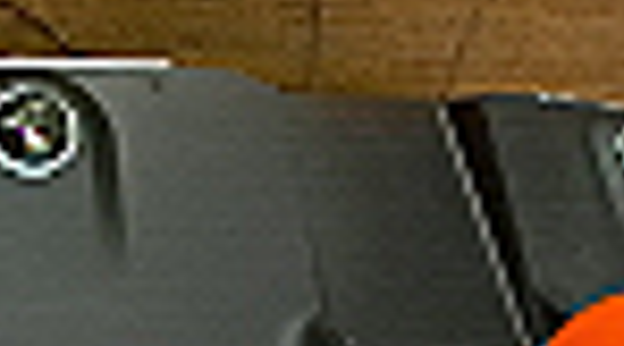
pixel (130, 265) ↔ pixel (29, 316) distance (inches): 2.4
pixel (442, 265) behind pixel (130, 265) (depth) (inches): 5.1
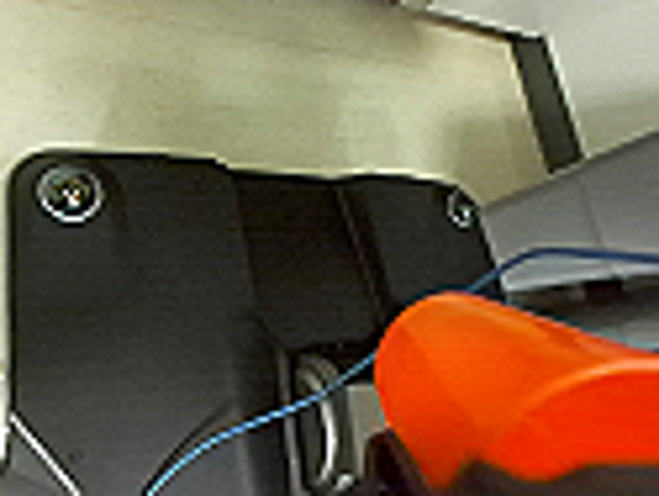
pixel (566, 461) ↔ pixel (466, 44) distance (inches): 56.2
pixel (213, 313) behind pixel (566, 461) (depth) (inches): 12.7
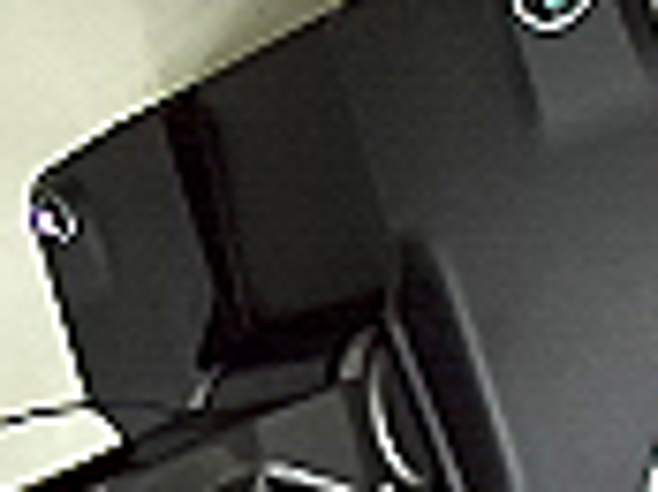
pixel (608, 321) ↔ pixel (563, 147) distance (inches): 4.9
pixel (419, 185) behind pixel (623, 124) (depth) (inches): 3.0
